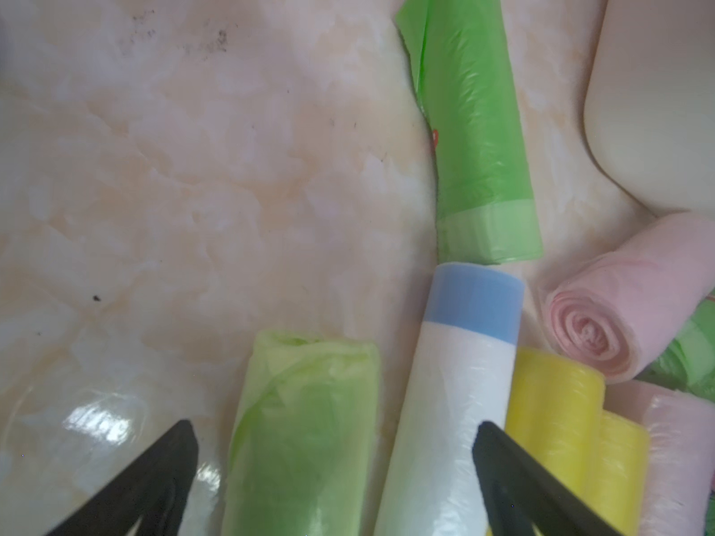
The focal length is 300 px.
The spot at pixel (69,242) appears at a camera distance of 0.110 metres.
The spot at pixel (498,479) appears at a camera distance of 0.085 metres.
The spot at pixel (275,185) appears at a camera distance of 0.144 metres.
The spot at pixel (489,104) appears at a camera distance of 0.150 metres.
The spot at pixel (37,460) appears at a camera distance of 0.101 metres.
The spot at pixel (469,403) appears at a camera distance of 0.130 metres.
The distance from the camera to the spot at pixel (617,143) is 0.219 metres.
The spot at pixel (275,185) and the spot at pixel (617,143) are 0.233 metres apart.
